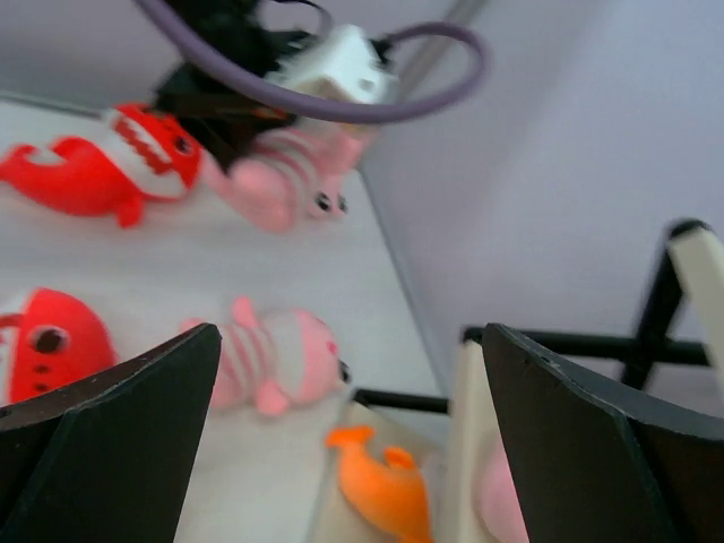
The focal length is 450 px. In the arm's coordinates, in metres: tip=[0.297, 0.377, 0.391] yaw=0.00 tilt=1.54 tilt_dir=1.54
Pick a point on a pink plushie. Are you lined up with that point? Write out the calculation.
Pink plushie: pixel (496, 497)
Going straight down, the gripper lands at: (118, 508)
Offset right in the image ≈ 0.204 m
Offset up in the image ≈ -0.010 m (measured in the arm's xy plane; from this camera angle, the point appears above the landing spot)
Image right, in the arm's axes = (cos(yaw), sin(yaw)) = (cos(0.00), sin(0.00)) = (1.000, 0.000)
Image up, in the arm's axes = (-sin(yaw), cos(yaw)) = (0.000, 1.000)
Move = offset right × image right + offset up × image up = 0.204 × (1.000, 0.000) + (-0.010) × (0.000, 1.000) = (0.204, -0.010) m
Target = tip + move = (0.297, 0.377) + (0.204, -0.010) = (0.501, 0.367) m
Distance to move = √(0.204² + (-0.010)²) = 0.204 m
Lined up (within 0.02 m)? 0.204 ≥ 0.02, so no
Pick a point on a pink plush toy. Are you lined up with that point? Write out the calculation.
Pink plush toy: pixel (279, 362)
Going straight down, the gripper lands at: (118, 508)
Offset right in the image ≈ 0.108 m
Offset up in the image ≈ 0.143 m
Image right, in the arm's axes = (cos(yaw), sin(yaw)) = (cos(0.00), sin(0.00)) = (1.000, 0.000)
Image up, in the arm's axes = (-sin(yaw), cos(yaw)) = (0.000, 1.000)
Move = offset right × image right + offset up × image up = 0.108 × (1.000, 0.000) + 0.143 × (0.000, 1.000) = (0.108, 0.143) m
Target = tip + move = (0.297, 0.377) + (0.108, 0.143) = (0.405, 0.520) m
Distance to move = √(0.108² + 0.143²) = 0.179 m
Lined up (within 0.02 m)? 0.179 ≥ 0.02, so no
